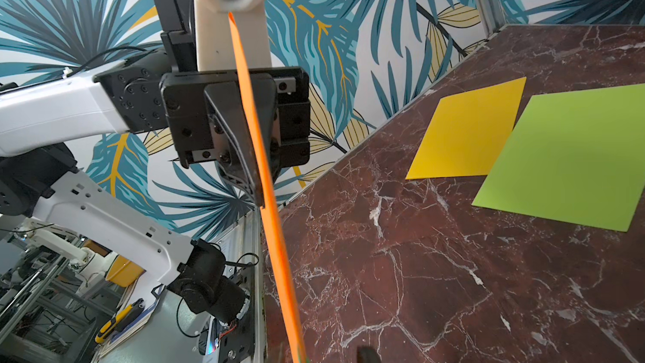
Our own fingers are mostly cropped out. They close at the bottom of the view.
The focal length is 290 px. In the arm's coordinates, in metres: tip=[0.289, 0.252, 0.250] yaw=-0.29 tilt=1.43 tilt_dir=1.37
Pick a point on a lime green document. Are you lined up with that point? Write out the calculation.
Lime green document: at (572, 166)
Where the gripper would land if it went straight down: (321, 361)
Error right in the picture ≈ 0.210 m
Error up in the picture ≈ 0.254 m
Picture right, in the arm's axes = (cos(yaw), sin(yaw)) = (cos(-0.29), sin(-0.29)) = (0.958, -0.286)
Picture up, in the arm's axes = (-sin(yaw), cos(yaw)) = (0.286, 0.958)
Move = error right × picture right + error up × picture up = 0.210 × (0.958, -0.286) + 0.254 × (0.286, 0.958) = (0.274, 0.183) m
New position = tip + move = (0.289, 0.252) + (0.274, 0.183) = (0.563, 0.435) m
Length of the move = √(0.274² + 0.183²) = 0.329 m
Lined up (within 0.02 m)? 0.329 ≥ 0.02, so no
